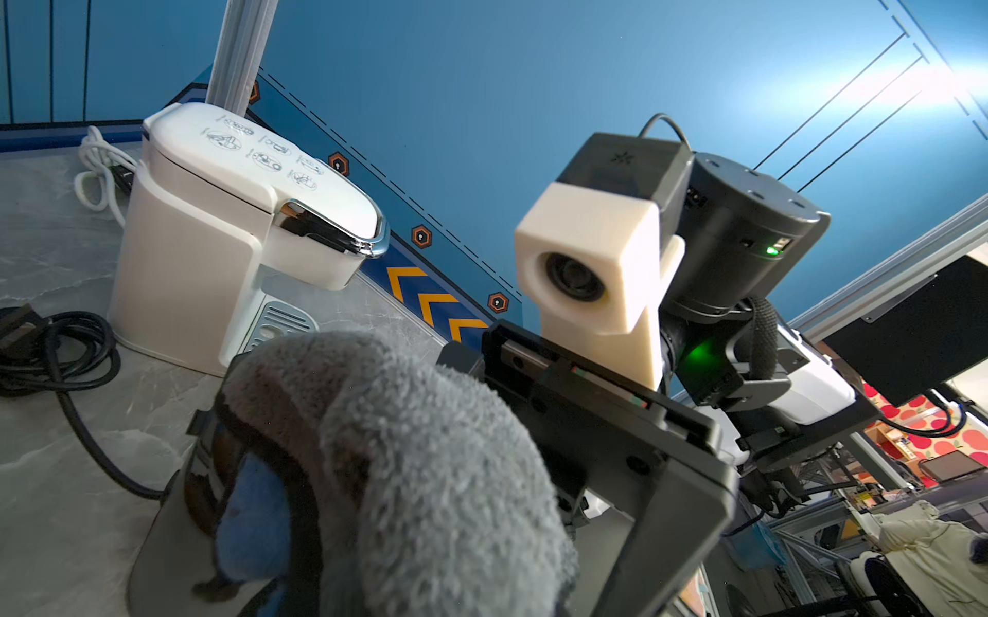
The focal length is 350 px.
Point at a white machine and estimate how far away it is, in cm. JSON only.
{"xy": [238, 202], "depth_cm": 28.8}
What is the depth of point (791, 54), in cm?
48.3
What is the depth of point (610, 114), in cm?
54.7
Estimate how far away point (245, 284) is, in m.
0.335
